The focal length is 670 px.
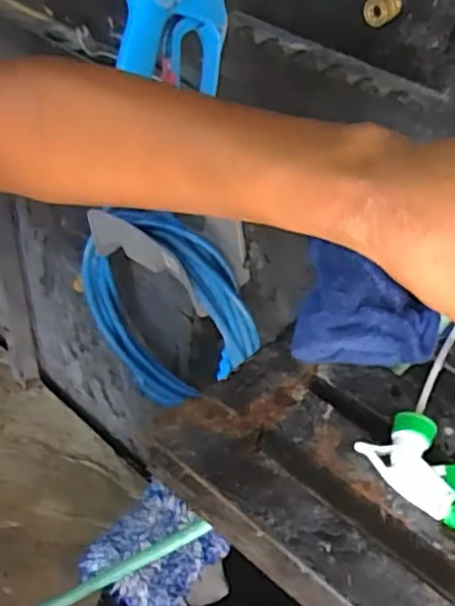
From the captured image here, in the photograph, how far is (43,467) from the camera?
1.780 metres

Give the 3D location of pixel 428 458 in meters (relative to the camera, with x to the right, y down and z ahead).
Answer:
(0.150, 0.119, 0.502)

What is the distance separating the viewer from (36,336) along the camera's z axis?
6.231ft

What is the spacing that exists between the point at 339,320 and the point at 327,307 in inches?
0.63

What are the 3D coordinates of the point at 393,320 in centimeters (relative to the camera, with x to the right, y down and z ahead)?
(13.8, 1.7, 56.8)

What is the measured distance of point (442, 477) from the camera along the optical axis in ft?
1.603

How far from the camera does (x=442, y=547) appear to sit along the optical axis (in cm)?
46.7

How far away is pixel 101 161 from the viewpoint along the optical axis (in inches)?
14.02

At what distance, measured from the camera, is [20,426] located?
6.084ft

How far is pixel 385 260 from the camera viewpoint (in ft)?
0.960

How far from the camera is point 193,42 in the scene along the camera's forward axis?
27.76 inches

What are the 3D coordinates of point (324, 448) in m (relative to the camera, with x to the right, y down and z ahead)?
(0.074, 0.114, 0.514)

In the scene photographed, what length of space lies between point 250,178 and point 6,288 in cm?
163.2

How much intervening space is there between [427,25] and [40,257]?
45.19 inches

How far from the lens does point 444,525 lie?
0.475 metres
